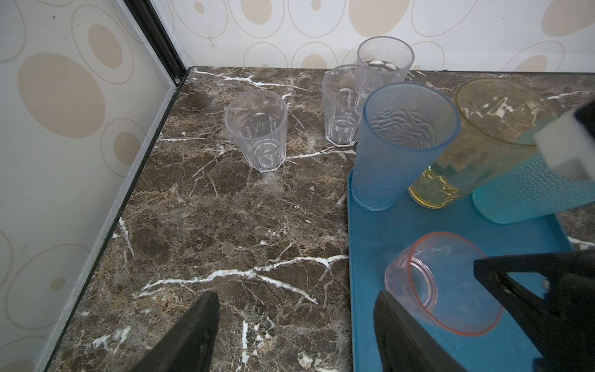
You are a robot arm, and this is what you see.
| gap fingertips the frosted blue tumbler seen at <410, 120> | 8.4 in |
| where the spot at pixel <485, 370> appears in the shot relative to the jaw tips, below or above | below |
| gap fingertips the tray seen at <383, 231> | 8.8 in |
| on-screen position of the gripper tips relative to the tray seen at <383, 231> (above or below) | below |
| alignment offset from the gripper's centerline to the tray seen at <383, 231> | right by 4.8 in, down by 3.6 in |
